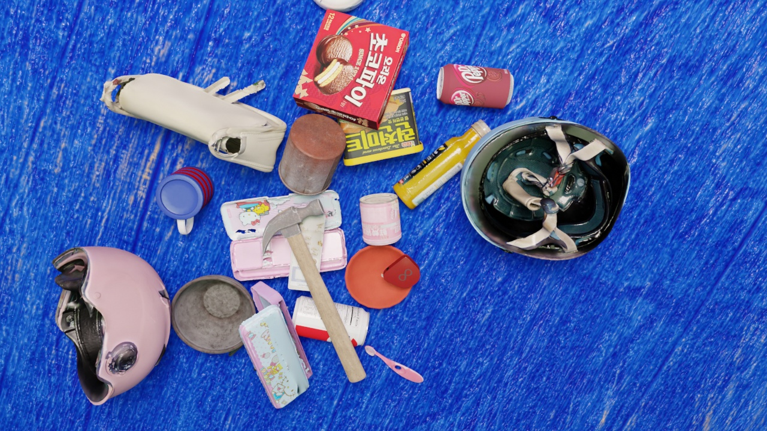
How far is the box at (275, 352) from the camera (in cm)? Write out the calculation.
Endpoints: (251, 288), (299, 395)
Physical span ≈ 20.0 cm
Span in the image = √((299 − 251)² + (395 − 288)²) = 117 px
Focal length ≈ 550 px
Distance = focal length × physical span ÷ span in the image = 550 × 20.0 ÷ 117 = 94.0 cm
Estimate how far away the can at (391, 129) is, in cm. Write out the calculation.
Endpoints: (343, 161), (422, 144)
Physical span ≈ 13.2 cm
Span in the image = √((422 − 343)² + (161 − 144)²) = 81 px
Distance = focal length × physical span ÷ span in the image = 550 × 13.2 ÷ 81 = 89.6 cm
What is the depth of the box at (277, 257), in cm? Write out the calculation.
Endpoints: (230, 246), (343, 231)
Physical span ≈ 19.8 cm
Span in the image = √((343 − 230)² + (246 − 231)²) = 114 px
Distance = focal length × physical span ÷ span in the image = 550 × 19.8 ÷ 114 = 95.5 cm
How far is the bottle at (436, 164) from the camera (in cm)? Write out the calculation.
Endpoints: (401, 199), (488, 126)
Physical span ≈ 19.2 cm
Span in the image = √((488 − 401)² + (199 − 126)²) = 114 px
Distance = focal length × physical span ÷ span in the image = 550 × 19.2 ÷ 114 = 92.6 cm
